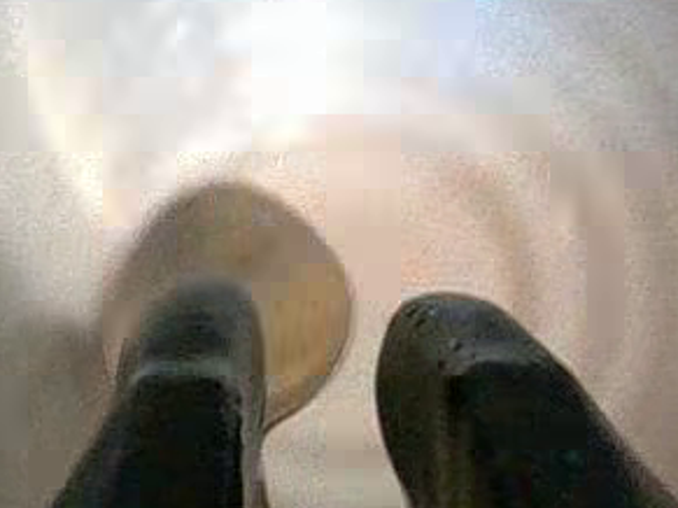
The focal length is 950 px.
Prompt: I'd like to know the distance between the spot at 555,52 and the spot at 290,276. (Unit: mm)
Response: 60 mm

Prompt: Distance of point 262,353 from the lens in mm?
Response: 96 mm

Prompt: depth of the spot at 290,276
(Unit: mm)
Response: 171 mm

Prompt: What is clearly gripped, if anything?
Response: nothing clearly gripped

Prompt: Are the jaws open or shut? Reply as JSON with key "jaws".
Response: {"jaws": "open"}

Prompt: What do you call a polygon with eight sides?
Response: an octagon

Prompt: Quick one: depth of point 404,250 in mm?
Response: 170 mm

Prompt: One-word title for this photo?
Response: Reaching

